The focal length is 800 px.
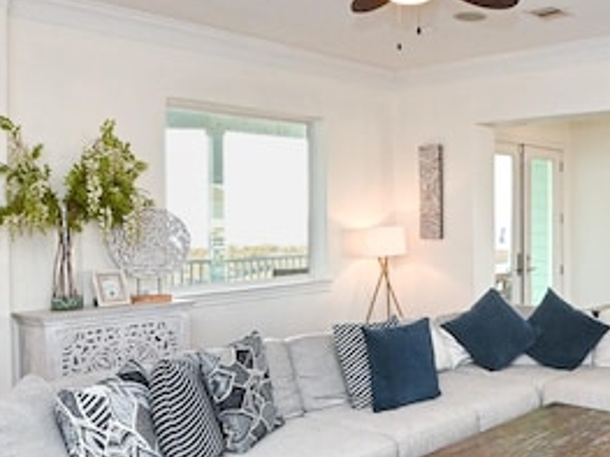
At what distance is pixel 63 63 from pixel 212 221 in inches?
58.5

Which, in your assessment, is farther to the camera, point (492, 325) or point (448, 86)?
point (448, 86)

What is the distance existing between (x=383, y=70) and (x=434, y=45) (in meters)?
1.05

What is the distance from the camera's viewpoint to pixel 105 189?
517 centimetres

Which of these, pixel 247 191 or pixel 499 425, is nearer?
pixel 499 425

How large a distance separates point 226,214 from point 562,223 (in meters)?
4.01

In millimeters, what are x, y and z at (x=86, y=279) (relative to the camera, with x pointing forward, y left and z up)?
(5396, 1325, -344)

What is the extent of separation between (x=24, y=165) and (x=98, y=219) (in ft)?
1.57

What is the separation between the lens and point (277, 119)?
673 cm

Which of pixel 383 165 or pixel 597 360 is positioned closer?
pixel 597 360

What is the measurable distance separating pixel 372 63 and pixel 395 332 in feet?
10.8

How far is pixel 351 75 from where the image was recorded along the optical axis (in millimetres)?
6988

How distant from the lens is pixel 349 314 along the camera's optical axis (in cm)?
704

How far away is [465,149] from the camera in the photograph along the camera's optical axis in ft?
22.4

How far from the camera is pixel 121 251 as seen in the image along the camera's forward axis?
544cm

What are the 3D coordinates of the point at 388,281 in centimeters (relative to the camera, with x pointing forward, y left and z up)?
(721, -76, -48)

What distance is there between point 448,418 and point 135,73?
320cm

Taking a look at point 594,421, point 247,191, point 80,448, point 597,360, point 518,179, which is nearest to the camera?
point 80,448

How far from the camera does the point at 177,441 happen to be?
10.4ft

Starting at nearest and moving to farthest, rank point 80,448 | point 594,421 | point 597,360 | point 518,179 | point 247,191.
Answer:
point 80,448
point 594,421
point 597,360
point 247,191
point 518,179

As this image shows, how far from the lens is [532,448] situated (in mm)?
3241

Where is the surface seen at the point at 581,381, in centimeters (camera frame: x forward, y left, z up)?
(449, -163, -90)

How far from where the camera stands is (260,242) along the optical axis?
21.6 feet
